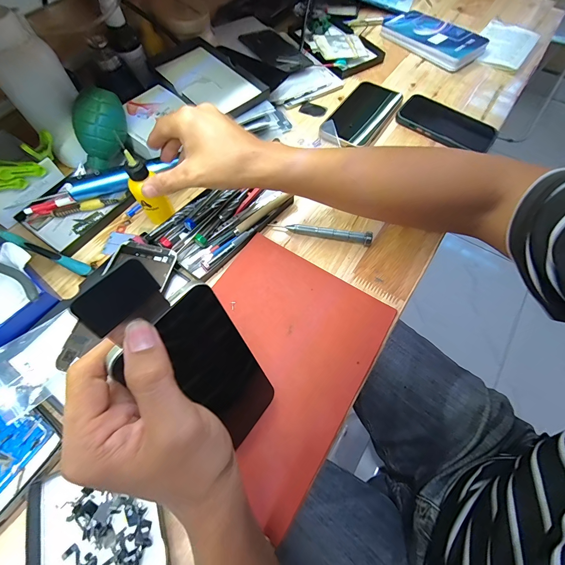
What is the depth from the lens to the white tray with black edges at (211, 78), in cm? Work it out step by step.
Edge pixels: (169, 51), (249, 109)
Real size across the line of sight ~ 15.3 cm
Size in pixels = sqrt((249 - 169)**2 + (109 - 51)**2) = 99 px
Focal length ~ 300 px
Distance from the camera = focal length * real size / size in pixels = 300 * 15.3 / 99 = 46.4 cm
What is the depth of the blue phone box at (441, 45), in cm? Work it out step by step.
Edge pixels: (383, 19), (478, 57)
Real size across the line of sight ~ 19.8 cm
Size in pixels = sqrt((478 - 383)**2 + (57 - 19)**2) = 102 px
Distance from the camera = focal length * real size / size in pixels = 300 * 19.8 / 102 = 58.2 cm
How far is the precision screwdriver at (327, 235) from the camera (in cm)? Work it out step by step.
Edge pixels: (270, 225), (372, 241)
Real size across the line of sight ~ 13.2 cm
Size in pixels = sqrt((372 - 270)**2 + (241 - 225)**2) = 103 px
Distance from the camera = focal length * real size / size in pixels = 300 * 13.2 / 103 = 38.4 cm
